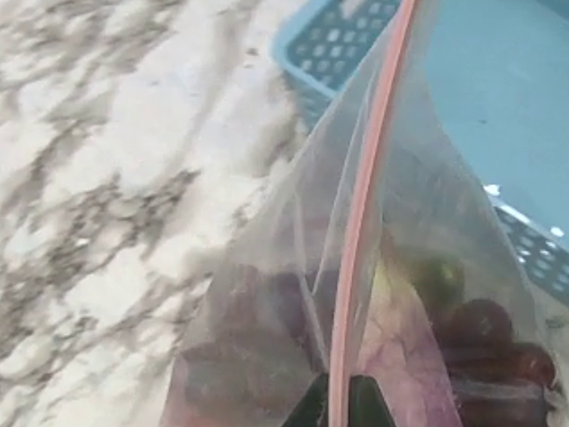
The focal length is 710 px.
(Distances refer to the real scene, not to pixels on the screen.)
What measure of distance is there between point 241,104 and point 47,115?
0.460 ft

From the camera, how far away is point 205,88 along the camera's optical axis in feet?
1.764

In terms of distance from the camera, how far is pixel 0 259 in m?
0.499

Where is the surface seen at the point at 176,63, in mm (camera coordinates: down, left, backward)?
(-109, 77, -550)

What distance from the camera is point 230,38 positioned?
21.82 inches

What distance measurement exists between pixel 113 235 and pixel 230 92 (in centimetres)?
13.3

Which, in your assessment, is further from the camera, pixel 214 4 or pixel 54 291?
pixel 214 4

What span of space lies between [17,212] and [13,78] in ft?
0.365

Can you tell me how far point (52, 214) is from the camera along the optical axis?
509 millimetres

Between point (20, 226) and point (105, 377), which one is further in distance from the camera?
point (20, 226)

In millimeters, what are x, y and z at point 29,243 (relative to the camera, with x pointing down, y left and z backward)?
(22, 170, -501)

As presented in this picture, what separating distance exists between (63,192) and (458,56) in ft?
0.975

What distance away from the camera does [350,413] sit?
0.374 feet

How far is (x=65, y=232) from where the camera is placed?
50.2 cm

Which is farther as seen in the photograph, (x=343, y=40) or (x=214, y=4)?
(x=214, y=4)

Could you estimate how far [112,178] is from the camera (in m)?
0.515

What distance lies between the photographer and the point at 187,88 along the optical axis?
539mm

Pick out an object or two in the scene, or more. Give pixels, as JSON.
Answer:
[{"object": "zipper", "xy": [372, 146]}]
